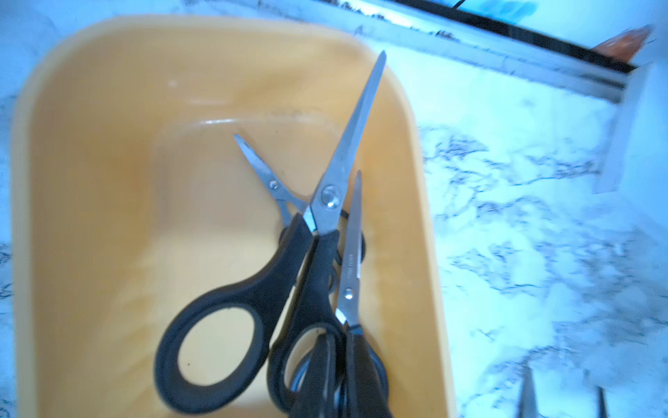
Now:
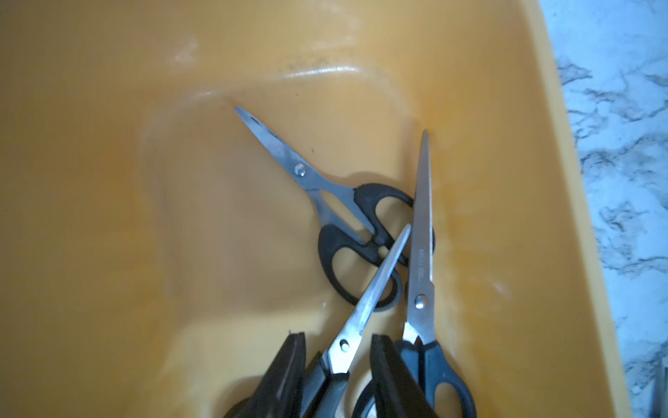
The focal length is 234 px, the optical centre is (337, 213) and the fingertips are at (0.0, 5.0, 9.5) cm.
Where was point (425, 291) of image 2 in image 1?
[352, 285]
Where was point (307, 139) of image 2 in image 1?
[280, 164]
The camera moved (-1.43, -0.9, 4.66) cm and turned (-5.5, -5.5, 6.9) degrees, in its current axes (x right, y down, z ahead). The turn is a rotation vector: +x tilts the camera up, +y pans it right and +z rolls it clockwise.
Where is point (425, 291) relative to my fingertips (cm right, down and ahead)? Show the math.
In image 1: (352, 285)
Lens distortion: small
With the camera's turn undone = (352, 285) rotated by (5.5, 5.5, -6.9) degrees = (381, 258)
Disparity in x = 381 − 425 = -44 px
Pixels from centre = 381 − 337 = 44 px
Depth = (focal length × move right − pixels from centre × move ahead) / disparity = (234 × (-1.43) − 44 × 4.66) / (-44) = (-334.62 − 205.04) / (-44) = -539.66 / (-44) = 12.3 cm
Right of the camera ≈ 4.6 cm
Down from the camera ≈ 3.8 cm
Offset = (right, down, depth) − fingertips = (4.6, 3.8, 12.3) − (0.0, 5.0, 9.5) = (4.6, -1.2, 2.8) cm
Between the fingers? no
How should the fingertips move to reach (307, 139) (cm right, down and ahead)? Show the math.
In image 1: (280, 164)
Lens distortion: small, but non-square pixels can throw off triangulation
Depth ≈ 12.4 cm
Right of the camera ≈ -1.6 cm
Down from the camera ≈ -3.6 cm
Offset = (right, down, depth) − fingertips = (-1.6, -3.6, 12.4) − (0.0, 5.0, 9.5) = (-1.6, -8.6, 2.9) cm
Between the fingers? no
